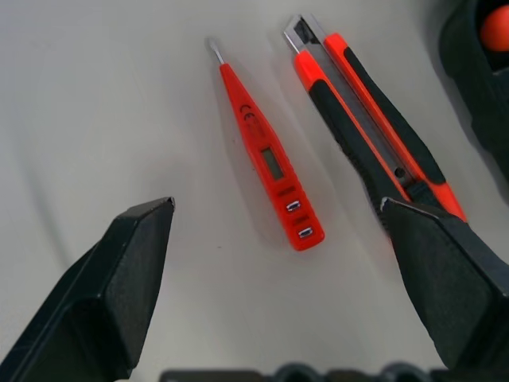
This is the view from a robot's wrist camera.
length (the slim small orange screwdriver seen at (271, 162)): 122 mm
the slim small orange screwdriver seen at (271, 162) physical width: 17 mm
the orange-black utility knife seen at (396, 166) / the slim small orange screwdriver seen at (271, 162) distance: 62 mm
